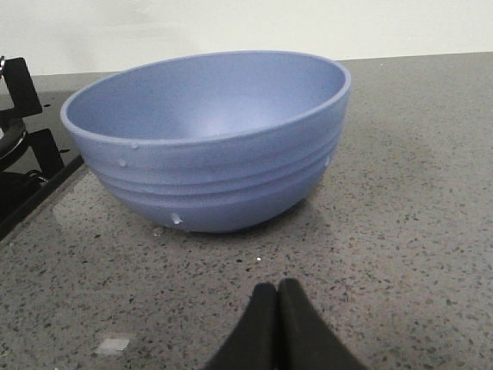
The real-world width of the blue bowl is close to 122 millimetres.
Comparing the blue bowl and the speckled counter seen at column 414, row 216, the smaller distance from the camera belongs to the blue bowl.
